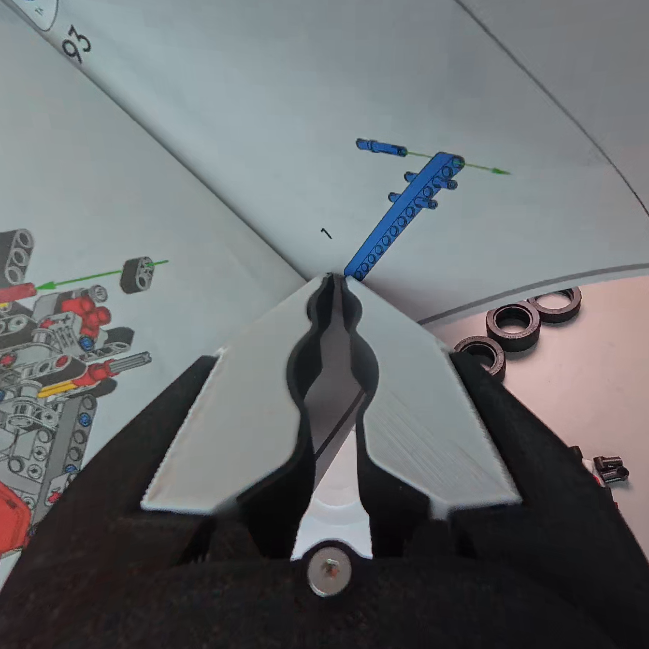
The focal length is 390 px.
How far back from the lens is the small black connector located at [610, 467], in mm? 251 mm
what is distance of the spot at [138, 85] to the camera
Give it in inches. 4.9 in
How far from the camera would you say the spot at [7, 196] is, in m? 0.115 m
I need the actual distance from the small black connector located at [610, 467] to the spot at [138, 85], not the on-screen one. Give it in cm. 32.8 cm
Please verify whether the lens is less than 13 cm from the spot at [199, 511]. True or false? true
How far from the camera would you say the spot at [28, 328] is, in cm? 11.2 cm
